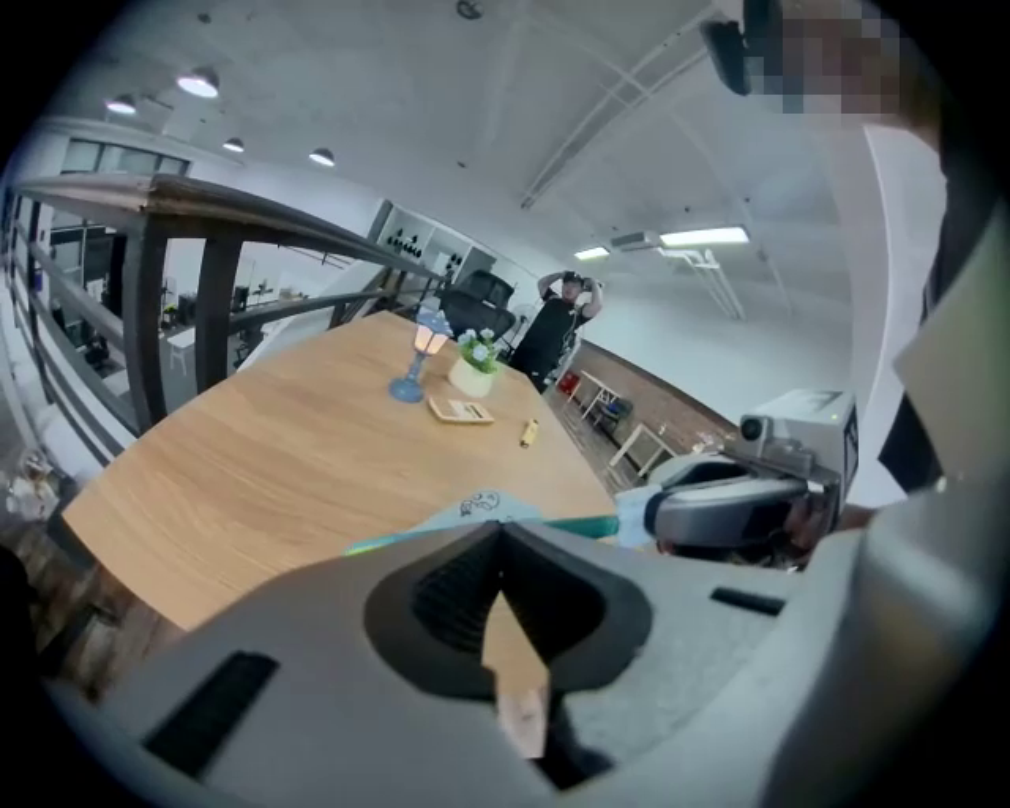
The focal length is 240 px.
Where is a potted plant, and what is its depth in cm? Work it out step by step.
Pixel: (475, 368)
Endpoints: (459, 357), (498, 367)
Span in the image = sqrt((498 - 459)^2 + (367 - 357)^2) = 40 px
Actual span: about 11.2 cm
Depth = focal length * actual span / span in the image = 240 * 11.2 / 40 = 67.2 cm
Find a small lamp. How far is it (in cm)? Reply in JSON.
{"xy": [433, 327], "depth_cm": 41.1}
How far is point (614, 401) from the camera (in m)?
3.977
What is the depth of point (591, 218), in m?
3.476
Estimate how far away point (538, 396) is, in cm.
101.7
